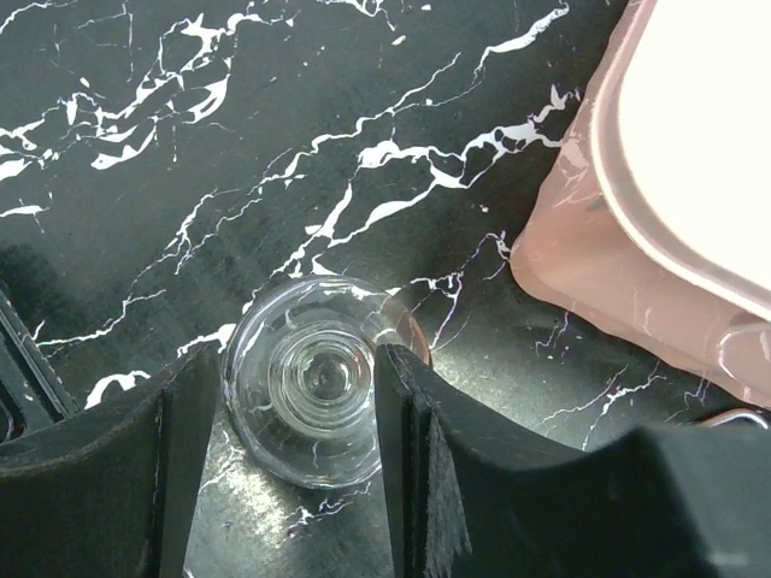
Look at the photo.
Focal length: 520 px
Find: distance between gripper tips and the white plastic lid seen at 722,205.
a: 1095 millimetres b: 229 millimetres c: 104 millimetres d: 500 millimetres
c
